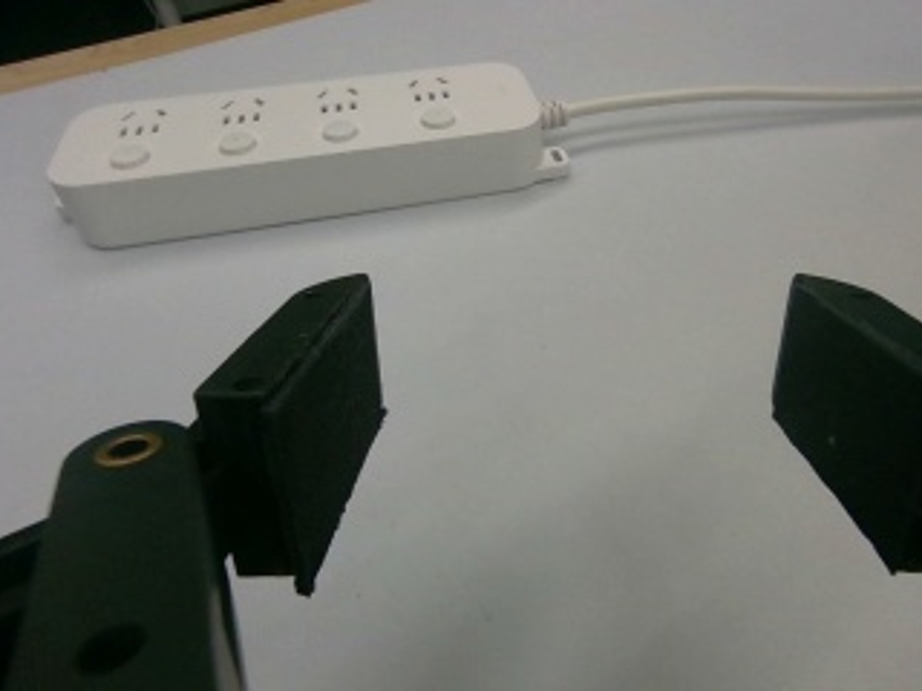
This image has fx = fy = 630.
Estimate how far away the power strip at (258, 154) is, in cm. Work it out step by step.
True size: about 19.5 cm
Opposite edges: (54, 184), (538, 115)
Size in the image = sqrt((538 - 54)^2 + (184 - 115)^2) = 489 px
Depth = focal length * true size / size in the image = 630 * 19.5 / 489 = 25.1 cm
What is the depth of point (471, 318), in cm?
23.6
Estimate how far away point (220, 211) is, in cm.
26.0
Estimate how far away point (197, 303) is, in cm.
24.2
